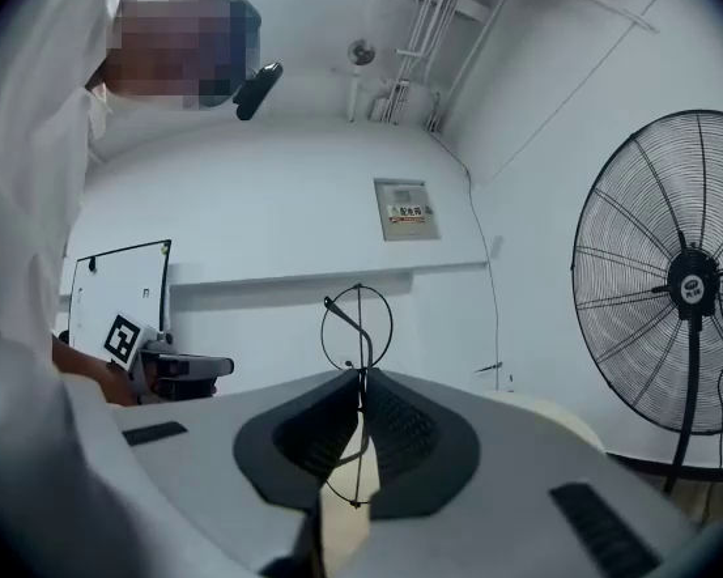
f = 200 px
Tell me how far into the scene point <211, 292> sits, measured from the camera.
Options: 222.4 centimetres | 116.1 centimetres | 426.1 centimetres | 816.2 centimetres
116.1 centimetres
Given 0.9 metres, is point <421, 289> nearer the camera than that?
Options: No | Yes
No
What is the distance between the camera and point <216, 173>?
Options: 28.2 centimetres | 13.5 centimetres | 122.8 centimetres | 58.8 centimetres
122.8 centimetres
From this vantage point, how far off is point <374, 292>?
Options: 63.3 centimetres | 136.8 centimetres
136.8 centimetres
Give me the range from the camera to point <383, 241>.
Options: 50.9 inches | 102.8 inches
50.9 inches
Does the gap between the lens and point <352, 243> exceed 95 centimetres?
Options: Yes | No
Yes
